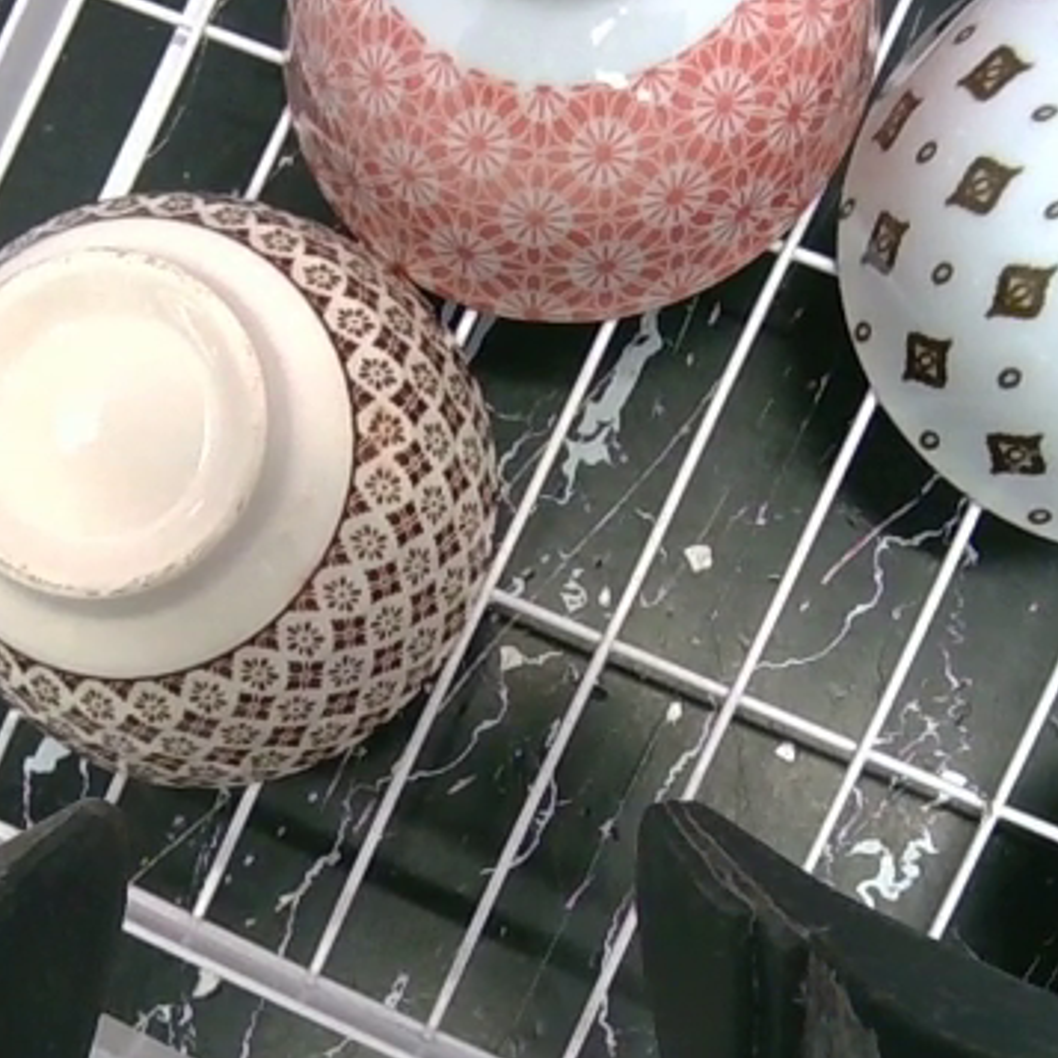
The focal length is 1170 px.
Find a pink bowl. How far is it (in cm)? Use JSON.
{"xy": [582, 191], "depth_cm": 19.4}
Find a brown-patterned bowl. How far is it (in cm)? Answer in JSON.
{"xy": [200, 454], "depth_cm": 17.3}
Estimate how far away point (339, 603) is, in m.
0.190
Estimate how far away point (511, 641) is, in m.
0.274
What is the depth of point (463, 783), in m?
0.274
